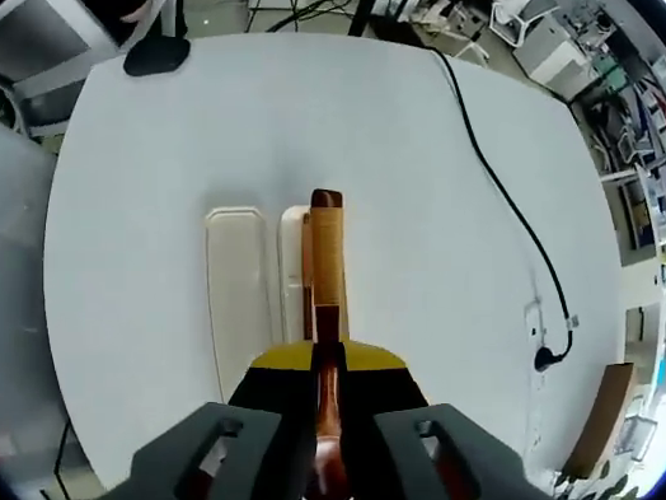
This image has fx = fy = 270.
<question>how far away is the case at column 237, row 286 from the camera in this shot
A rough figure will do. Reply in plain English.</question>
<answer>From the viewpoint of this photo, the case at column 237, row 286 is 22cm away.</answer>
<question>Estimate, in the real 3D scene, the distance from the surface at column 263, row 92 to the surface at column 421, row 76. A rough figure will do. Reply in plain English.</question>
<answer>From the surface at column 263, row 92 to the surface at column 421, row 76 it is 24cm.</answer>
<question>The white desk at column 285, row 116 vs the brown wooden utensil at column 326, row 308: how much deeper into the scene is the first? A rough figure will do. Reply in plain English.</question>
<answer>In this image, the white desk at column 285, row 116 is behind the brown wooden utensil at column 326, row 308 by roughly 14cm.</answer>
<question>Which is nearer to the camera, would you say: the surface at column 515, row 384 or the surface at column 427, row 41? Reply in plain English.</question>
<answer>The surface at column 515, row 384 and the surface at column 427, row 41 differ in depth, and the closer of them is the surface at column 515, row 384.</answer>
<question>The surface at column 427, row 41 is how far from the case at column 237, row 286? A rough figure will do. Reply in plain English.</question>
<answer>The 3D distance between the case at column 237, row 286 and the surface at column 427, row 41 comes to 236cm.</answer>
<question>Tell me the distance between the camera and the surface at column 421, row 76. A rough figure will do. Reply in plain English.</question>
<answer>The z-distance from the camera to the surface at column 421, row 76 is 33cm.</answer>
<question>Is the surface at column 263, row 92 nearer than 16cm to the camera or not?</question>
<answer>No.</answer>
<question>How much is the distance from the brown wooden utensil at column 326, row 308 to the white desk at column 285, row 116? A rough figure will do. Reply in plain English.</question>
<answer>The 3D distance between the brown wooden utensil at column 326, row 308 and the white desk at column 285, row 116 comes to 23cm.</answer>
